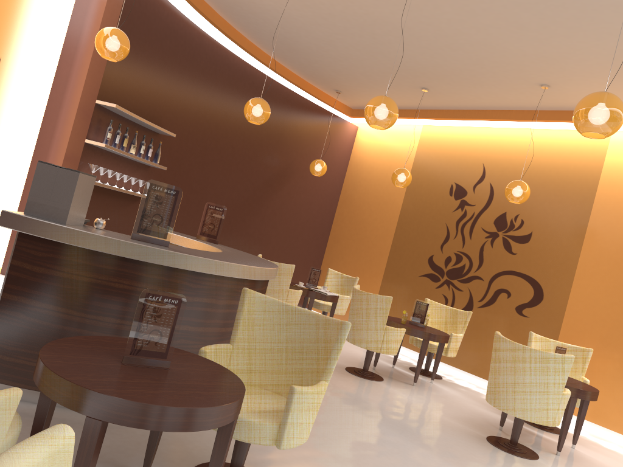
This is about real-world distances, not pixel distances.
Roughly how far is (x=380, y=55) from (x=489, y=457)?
499 centimetres

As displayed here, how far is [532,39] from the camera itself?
18.4 feet

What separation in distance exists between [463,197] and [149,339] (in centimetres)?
713

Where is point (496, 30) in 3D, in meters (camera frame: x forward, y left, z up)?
(5.60, -1.92, 2.11)

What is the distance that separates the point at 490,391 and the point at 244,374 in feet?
9.30

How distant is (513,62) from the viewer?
20.5 ft

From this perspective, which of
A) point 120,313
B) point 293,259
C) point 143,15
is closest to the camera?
point 120,313

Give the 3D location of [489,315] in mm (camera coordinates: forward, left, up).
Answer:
(7974, -2630, -1218)

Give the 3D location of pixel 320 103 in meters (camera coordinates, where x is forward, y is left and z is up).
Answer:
(9.92, -0.16, 2.39)

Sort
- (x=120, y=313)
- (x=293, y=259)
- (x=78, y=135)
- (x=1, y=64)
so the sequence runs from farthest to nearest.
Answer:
(x=293, y=259) → (x=78, y=135) → (x=1, y=64) → (x=120, y=313)

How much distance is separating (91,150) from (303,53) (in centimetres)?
341

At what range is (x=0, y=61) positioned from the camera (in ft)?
17.7

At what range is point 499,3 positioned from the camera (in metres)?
5.06

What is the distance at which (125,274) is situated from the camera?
3.37m

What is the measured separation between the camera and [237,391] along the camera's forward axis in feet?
7.66

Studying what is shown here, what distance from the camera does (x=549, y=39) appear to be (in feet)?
18.0

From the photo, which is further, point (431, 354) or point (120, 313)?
point (431, 354)

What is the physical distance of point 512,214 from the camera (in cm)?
803

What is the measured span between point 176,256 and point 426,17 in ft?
12.9

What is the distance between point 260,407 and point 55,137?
207 inches

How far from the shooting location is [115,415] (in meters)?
1.91

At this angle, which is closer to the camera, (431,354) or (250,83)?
(431,354)

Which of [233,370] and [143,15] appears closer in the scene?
[233,370]
